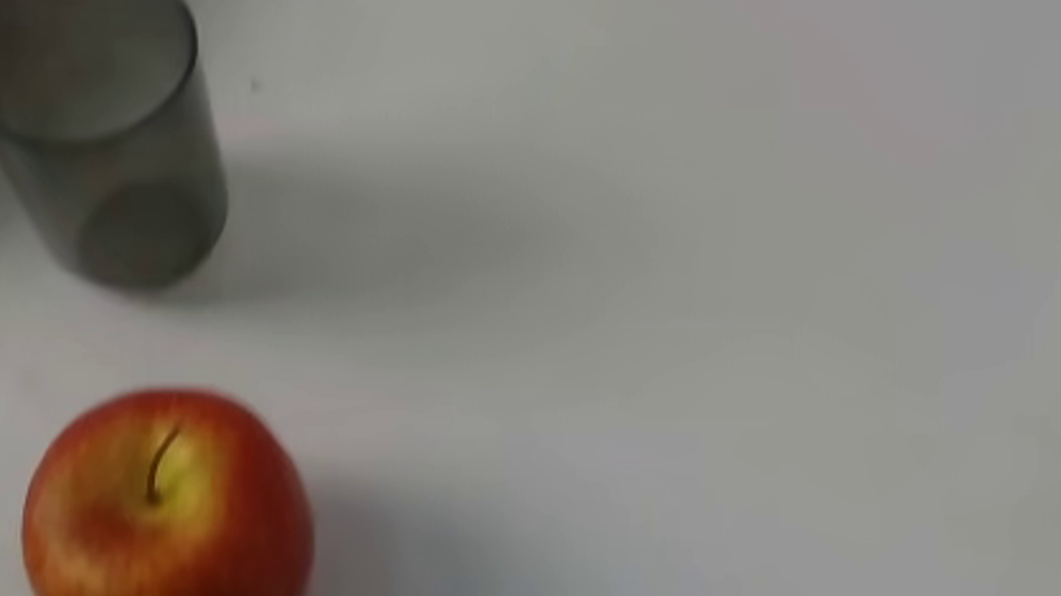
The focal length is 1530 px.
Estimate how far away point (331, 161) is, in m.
0.55
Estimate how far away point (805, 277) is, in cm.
52.2
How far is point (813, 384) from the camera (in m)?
0.50
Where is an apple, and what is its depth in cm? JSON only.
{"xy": [168, 531], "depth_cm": 40.8}
